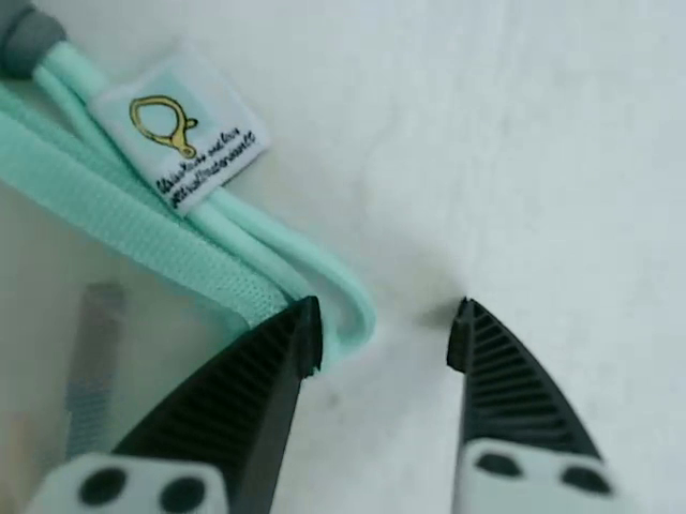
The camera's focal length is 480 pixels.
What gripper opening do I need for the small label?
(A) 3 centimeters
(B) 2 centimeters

A

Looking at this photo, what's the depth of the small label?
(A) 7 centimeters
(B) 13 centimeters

B

